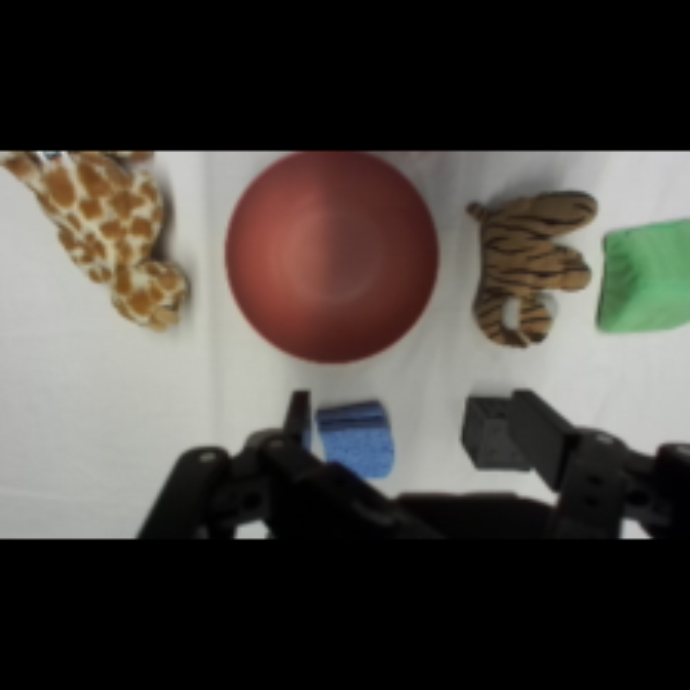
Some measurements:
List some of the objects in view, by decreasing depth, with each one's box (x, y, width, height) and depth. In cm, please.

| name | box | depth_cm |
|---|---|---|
| blue sponge | [317, 404, 77, 77] | 38.0 |
| red bowl | [228, 151, 212, 212] | 36.4 |
| green block | [598, 222, 92, 111] | 32.2 |
| tiger plush toy | [468, 191, 130, 157] | 30.9 |
| giraffe plush toy | [0, 151, 188, 182] | 30.9 |

